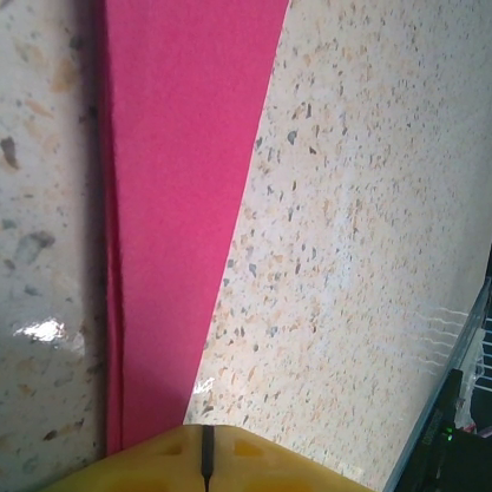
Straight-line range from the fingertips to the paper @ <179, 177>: 2.1 inches.
